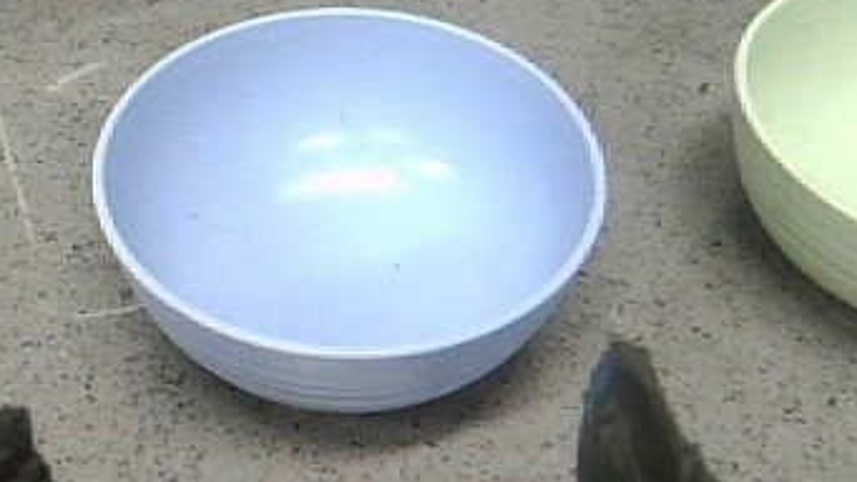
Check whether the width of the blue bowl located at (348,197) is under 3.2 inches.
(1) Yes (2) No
2
